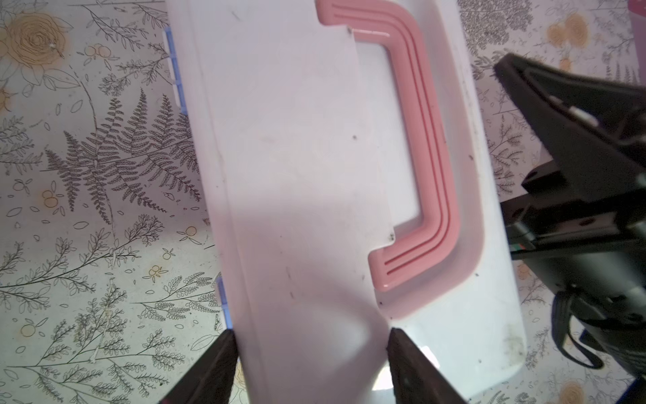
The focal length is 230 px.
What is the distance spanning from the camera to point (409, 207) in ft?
0.362

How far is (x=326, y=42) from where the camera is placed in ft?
0.314

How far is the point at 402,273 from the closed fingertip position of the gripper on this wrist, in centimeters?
4.9

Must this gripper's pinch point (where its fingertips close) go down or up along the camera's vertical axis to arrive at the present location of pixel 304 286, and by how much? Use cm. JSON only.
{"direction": "up", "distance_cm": 2.4}

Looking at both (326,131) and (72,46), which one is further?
(72,46)

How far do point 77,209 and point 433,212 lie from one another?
0.865 feet

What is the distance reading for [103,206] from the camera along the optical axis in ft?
0.620

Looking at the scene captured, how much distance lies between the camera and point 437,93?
113mm

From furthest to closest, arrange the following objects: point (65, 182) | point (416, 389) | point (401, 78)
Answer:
1. point (65, 182)
2. point (401, 78)
3. point (416, 389)

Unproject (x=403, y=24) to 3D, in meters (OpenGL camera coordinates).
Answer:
(0.044, 0.084, -0.108)

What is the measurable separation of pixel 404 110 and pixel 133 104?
22.3 centimetres

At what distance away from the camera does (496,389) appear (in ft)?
0.849

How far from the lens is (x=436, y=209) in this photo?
0.109 metres

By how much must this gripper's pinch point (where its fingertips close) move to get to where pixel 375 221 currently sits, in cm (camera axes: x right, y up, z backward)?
(2.7, 4.7, -0.2)

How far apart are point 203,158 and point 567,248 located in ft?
0.600

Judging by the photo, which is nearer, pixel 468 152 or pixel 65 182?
pixel 468 152

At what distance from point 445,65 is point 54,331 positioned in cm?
32.1

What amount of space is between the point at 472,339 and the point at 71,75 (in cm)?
33.3

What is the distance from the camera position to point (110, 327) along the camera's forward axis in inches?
7.34

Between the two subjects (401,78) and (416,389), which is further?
(401,78)

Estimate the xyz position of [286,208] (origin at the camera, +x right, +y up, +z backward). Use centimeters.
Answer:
(-1.1, 0.1, -8.8)

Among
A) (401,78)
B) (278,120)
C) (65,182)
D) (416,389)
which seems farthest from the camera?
(65,182)

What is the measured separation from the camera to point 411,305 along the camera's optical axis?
103 mm

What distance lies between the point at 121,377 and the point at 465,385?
25.1 centimetres

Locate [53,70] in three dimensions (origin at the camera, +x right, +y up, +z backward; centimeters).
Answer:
(-21.4, 10.9, -18.6)

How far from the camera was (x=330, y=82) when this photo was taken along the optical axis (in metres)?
0.095

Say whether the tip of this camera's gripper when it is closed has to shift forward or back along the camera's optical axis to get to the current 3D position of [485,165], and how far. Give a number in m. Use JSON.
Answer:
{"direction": "forward", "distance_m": 0.019}
